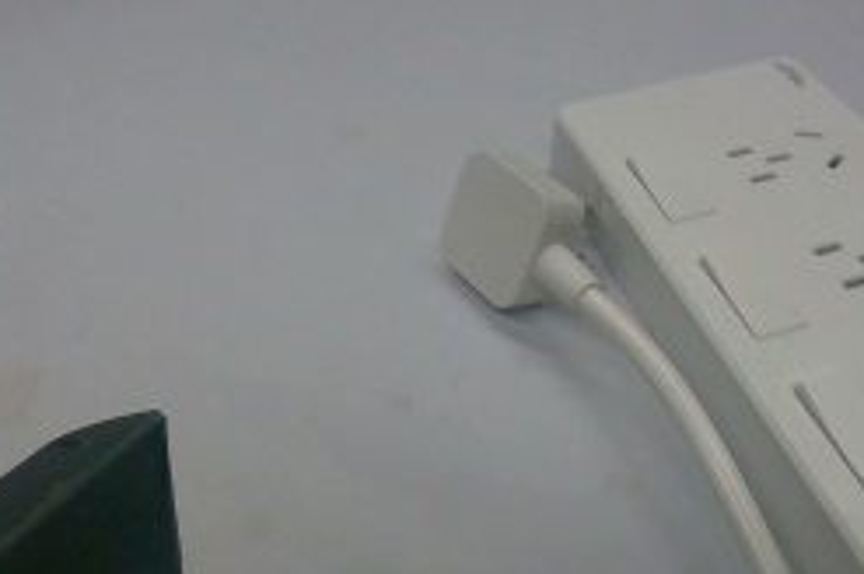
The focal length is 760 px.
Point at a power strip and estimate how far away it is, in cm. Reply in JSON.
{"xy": [844, 313], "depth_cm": 18.2}
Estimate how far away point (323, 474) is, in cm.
18.9
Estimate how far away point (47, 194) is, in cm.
26.2
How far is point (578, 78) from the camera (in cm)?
29.5
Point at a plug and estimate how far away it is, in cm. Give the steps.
Pixel: (515, 215)
Edge pixels: (471, 282), (541, 173)
Span in the image = sqrt((541 - 471)^2 + (282 - 173)^2) = 130 px
True span: about 3.6 cm
Distance from the camera = focal length * true span / span in the image = 760 * 3.6 / 130 = 21.0 cm
